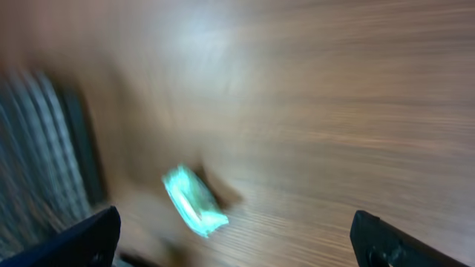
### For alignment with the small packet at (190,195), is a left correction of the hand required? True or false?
True

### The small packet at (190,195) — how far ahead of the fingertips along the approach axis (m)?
Still 0.241 m.

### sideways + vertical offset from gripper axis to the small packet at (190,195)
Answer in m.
It's 0.075 m to the left and 0.184 m down.

